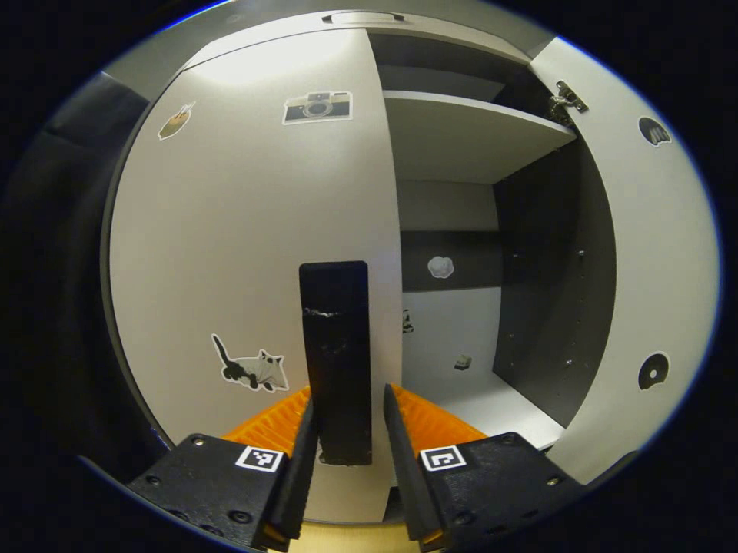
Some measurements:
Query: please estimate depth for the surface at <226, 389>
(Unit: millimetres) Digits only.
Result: 142
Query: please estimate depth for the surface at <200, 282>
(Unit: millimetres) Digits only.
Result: 138
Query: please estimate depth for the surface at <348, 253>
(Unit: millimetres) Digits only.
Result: 139
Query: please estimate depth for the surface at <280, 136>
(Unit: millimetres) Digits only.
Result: 135
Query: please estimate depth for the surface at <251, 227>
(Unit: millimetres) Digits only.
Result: 138
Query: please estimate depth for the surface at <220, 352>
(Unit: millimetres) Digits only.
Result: 140
